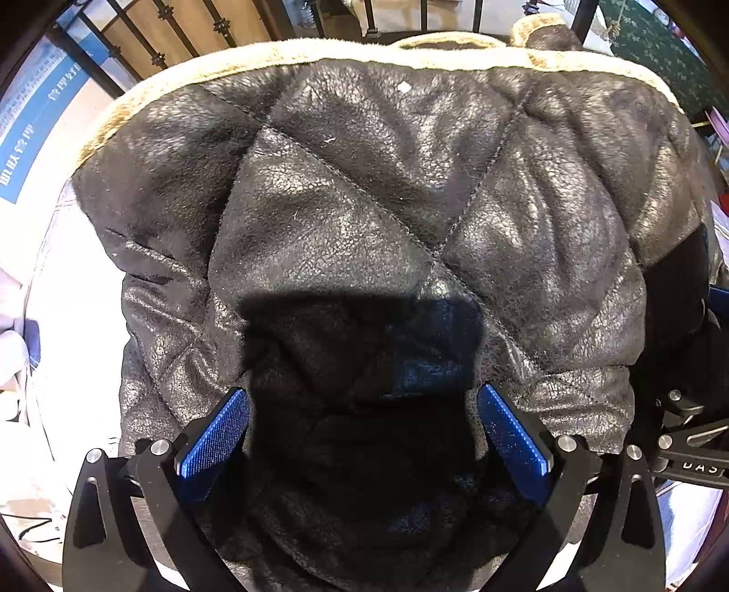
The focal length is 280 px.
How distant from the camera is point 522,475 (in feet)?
0.248

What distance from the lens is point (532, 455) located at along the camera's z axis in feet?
0.245
